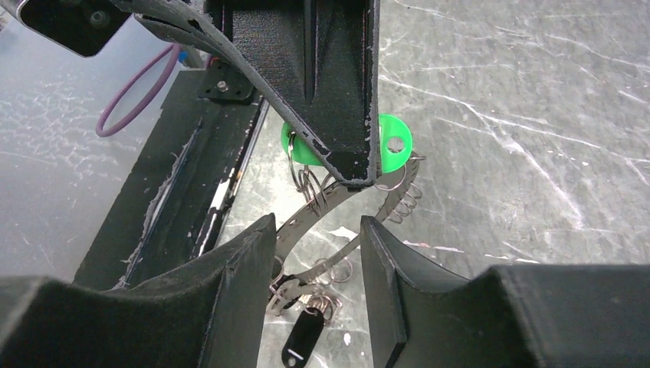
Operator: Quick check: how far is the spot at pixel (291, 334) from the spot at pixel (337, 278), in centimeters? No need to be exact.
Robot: Straight line: 6 cm.
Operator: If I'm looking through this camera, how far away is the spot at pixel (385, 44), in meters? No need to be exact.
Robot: The camera is 0.41 m from the spot at pixel (385, 44).
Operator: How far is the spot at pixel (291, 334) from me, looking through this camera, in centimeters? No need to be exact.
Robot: Looks like 26 cm.
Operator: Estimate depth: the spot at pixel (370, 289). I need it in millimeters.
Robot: Approximately 104 mm.
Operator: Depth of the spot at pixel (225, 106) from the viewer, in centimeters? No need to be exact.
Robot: Depth: 40 cm.
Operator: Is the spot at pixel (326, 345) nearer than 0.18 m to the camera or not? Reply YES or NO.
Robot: NO
